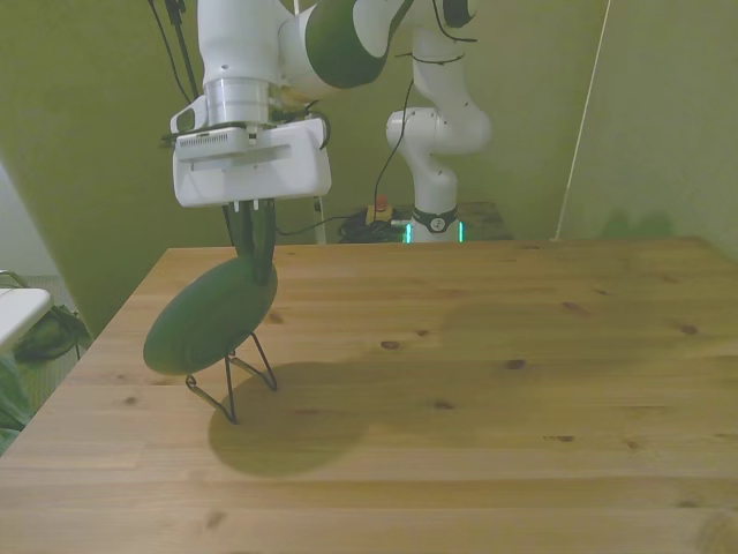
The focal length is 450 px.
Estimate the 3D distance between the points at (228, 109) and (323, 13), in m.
0.142
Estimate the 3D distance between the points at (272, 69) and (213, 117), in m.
0.087
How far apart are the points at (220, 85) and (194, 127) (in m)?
0.061
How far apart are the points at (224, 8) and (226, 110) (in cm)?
10.2
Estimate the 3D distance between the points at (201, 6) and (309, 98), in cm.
15.2
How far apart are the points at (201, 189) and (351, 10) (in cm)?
26.0
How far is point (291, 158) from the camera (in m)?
0.483
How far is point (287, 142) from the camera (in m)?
0.485
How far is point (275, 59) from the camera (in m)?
0.511
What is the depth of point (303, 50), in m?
0.502
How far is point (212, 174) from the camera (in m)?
0.525
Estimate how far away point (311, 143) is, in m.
0.475
